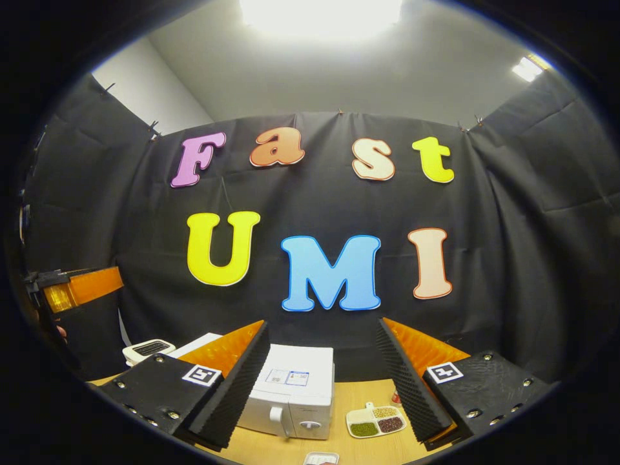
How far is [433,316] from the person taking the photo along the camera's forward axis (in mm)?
627

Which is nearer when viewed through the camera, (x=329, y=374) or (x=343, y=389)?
(x=329, y=374)

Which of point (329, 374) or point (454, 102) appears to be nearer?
point (329, 374)

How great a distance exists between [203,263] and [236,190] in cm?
35.4

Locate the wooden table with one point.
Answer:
(361, 395)

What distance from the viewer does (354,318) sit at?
0.662m

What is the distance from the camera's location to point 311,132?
2.684 ft

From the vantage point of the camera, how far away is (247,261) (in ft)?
2.329

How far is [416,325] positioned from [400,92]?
218.1 centimetres

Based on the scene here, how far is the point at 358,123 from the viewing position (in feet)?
2.740

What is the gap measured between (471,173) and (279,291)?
1.039 metres

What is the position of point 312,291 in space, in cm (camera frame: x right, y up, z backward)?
(0.9, -23.3, -69.6)

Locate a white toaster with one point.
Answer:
(148, 350)

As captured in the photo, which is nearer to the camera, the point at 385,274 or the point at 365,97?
the point at 385,274

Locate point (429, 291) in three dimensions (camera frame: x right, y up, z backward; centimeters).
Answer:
(44.8, -25.1, -65.5)

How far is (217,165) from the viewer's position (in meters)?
0.815

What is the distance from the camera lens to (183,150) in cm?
84.2

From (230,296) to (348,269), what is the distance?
44.6 centimetres

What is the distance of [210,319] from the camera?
680 mm

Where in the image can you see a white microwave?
(293,394)
